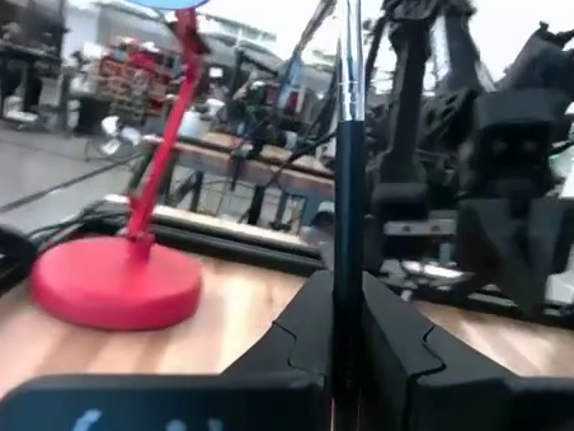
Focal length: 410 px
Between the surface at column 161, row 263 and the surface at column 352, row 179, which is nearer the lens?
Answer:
the surface at column 352, row 179
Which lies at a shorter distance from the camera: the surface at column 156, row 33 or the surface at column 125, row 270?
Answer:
the surface at column 125, row 270
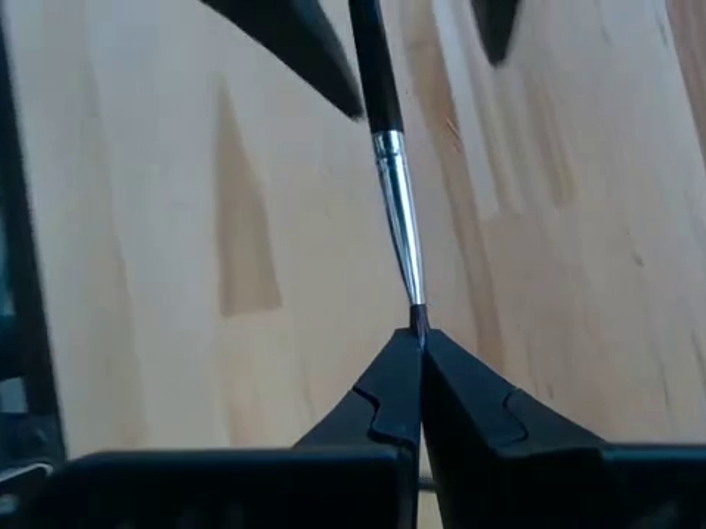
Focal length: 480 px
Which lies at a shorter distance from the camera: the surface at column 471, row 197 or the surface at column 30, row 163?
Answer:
the surface at column 471, row 197
